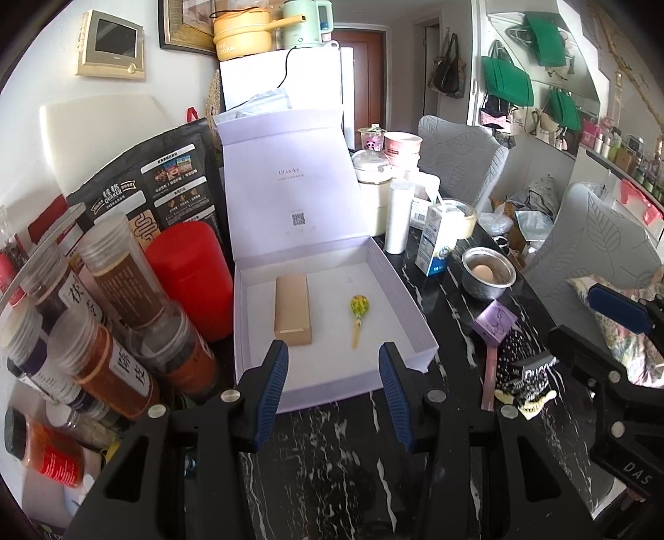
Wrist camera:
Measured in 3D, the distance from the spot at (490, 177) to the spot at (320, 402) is 630 millimetres.
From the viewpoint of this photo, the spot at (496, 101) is 1230 millimetres away.
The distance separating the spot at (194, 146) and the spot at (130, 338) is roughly 271 millimetres.
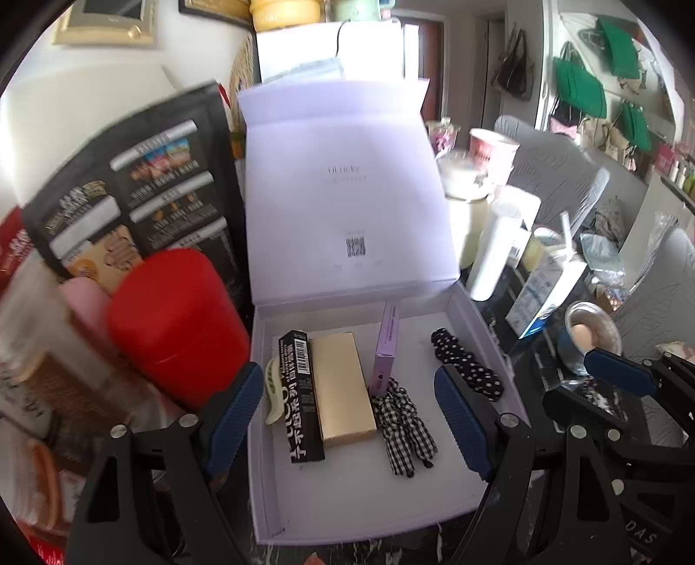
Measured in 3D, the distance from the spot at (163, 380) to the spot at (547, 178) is 781 millimetres.
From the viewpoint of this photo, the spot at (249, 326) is 306 millimetres away.
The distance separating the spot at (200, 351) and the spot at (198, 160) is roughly 169 millimetres.
